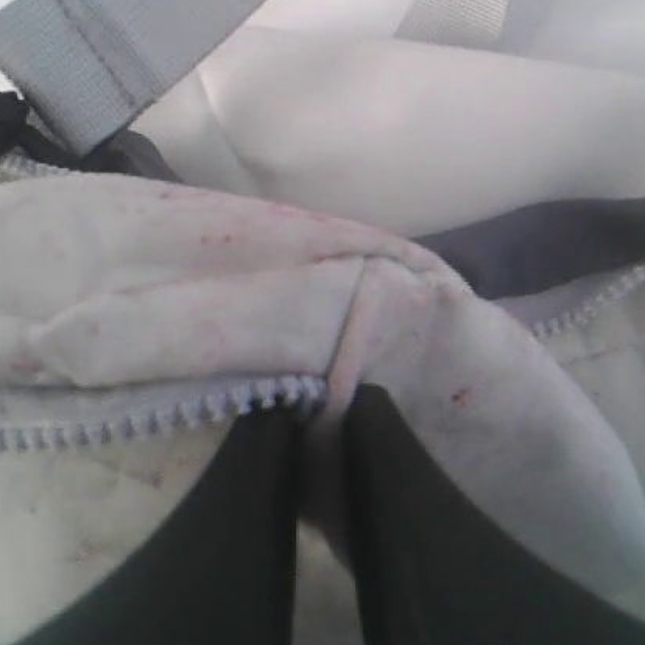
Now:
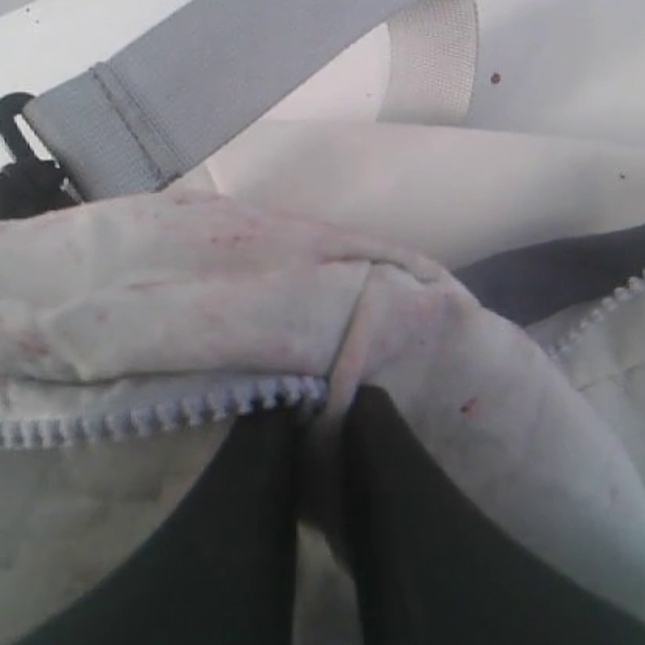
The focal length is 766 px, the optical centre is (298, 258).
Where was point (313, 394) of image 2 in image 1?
moved
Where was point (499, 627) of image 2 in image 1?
on the gripper
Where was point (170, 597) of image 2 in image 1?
on the gripper
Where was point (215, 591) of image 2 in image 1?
on the gripper
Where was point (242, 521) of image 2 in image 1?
on the gripper
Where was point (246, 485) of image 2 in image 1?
on the gripper
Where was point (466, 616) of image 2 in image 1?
on the gripper
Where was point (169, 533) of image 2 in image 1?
on the gripper
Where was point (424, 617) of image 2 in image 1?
on the gripper
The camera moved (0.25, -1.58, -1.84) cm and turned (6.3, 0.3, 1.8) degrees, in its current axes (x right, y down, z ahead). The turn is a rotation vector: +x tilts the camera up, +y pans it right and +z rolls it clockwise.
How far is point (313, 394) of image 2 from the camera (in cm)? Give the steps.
In image 1: it moved, so can't triangulate
Depth ≈ 11.3 cm
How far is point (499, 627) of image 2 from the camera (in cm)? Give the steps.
In image 1: it moves with the camera, so can't triangulate
Depth ≈ 6.0 cm
